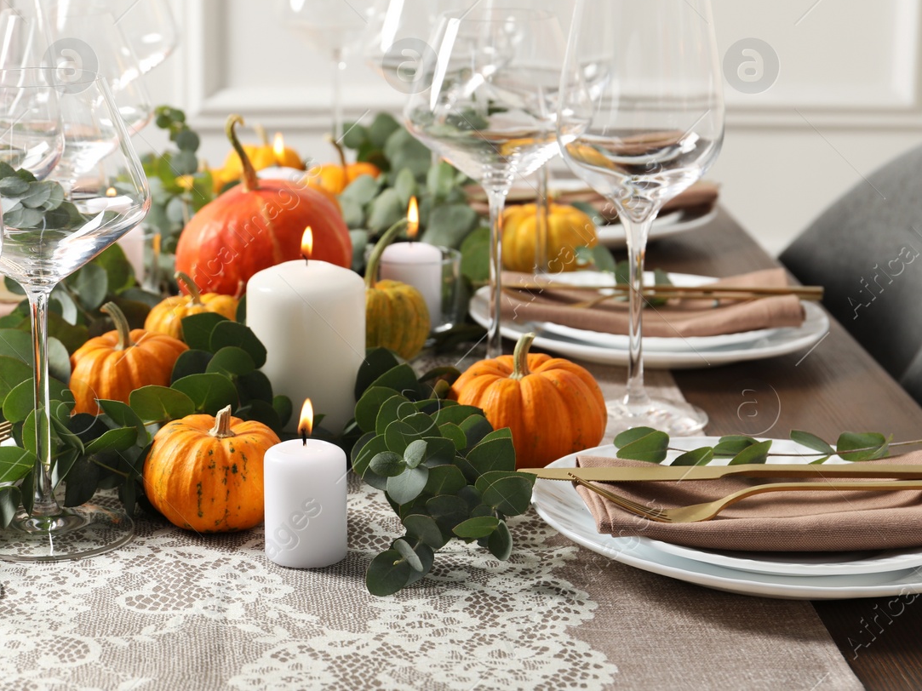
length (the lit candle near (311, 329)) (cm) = 10.3
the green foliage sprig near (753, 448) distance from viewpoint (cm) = 91.8
